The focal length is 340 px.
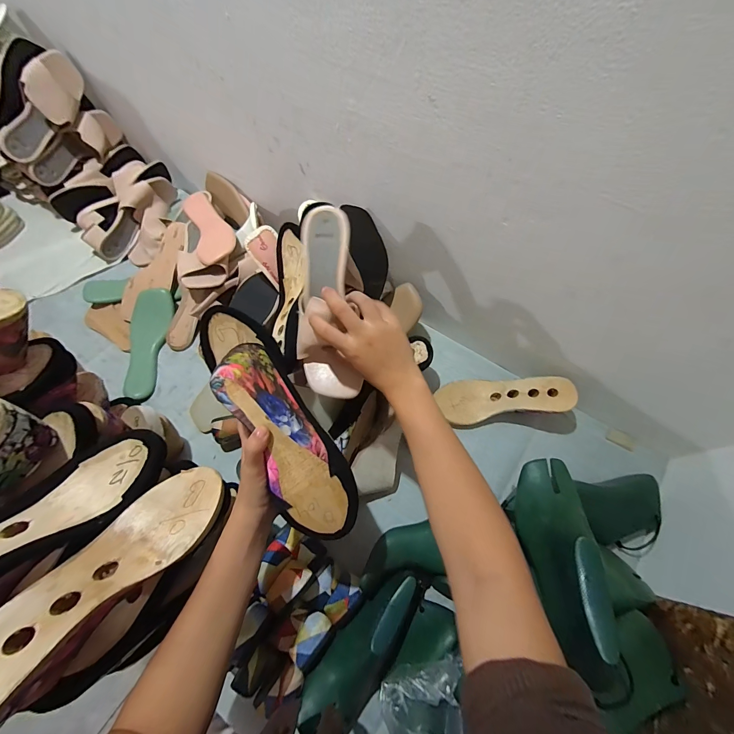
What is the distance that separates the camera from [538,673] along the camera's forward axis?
0.211 m

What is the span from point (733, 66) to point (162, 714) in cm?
65.0

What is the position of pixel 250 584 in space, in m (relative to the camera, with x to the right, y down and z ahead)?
(-0.117, 0.219, 0.340)

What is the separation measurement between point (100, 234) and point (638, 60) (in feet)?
3.089

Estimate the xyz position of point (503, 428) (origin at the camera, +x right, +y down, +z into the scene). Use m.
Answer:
(0.246, 0.110, 0.608)

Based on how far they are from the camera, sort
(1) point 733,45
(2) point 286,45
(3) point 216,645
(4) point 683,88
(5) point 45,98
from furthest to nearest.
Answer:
1. (5) point 45,98
2. (2) point 286,45
3. (3) point 216,645
4. (4) point 683,88
5. (1) point 733,45

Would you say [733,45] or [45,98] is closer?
[733,45]

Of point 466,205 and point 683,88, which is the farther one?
point 466,205

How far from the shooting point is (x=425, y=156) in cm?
42.2

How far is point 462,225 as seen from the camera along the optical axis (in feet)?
1.544

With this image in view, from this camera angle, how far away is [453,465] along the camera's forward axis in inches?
12.95

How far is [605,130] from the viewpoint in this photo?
298 mm

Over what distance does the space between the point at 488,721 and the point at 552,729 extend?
0.118 ft

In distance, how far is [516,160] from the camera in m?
0.362

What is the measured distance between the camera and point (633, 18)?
0.243m

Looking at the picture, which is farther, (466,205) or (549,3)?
(466,205)

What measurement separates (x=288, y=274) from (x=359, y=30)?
30.0 cm

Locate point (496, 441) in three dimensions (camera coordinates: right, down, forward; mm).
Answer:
(230, 132, 598)

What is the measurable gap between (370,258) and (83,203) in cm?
72.0

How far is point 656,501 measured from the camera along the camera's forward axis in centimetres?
51.5

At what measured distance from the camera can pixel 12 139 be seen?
67.1 cm

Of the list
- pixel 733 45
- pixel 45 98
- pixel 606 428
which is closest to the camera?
pixel 733 45

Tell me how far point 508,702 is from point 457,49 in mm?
514
